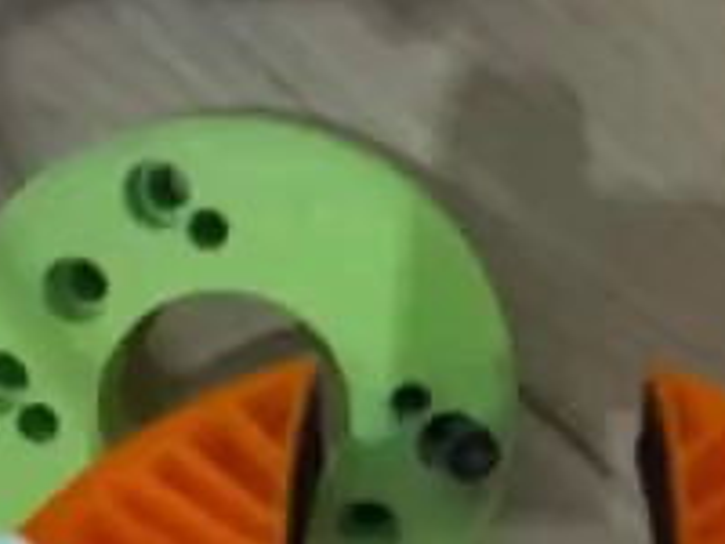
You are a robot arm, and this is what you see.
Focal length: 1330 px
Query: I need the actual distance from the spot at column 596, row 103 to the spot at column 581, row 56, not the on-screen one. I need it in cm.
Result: I get 0.8 centimeters.
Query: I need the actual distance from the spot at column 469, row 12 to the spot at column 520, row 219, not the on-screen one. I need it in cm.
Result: I get 3.4 centimeters.
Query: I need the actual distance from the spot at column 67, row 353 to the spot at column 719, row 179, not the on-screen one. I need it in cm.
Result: I get 10.6 centimeters.
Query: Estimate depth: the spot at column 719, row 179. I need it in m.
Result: Depth: 0.212 meters.
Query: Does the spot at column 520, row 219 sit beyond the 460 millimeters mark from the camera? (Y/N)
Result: N
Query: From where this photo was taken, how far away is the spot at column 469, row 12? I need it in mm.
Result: Close to 210 millimeters.
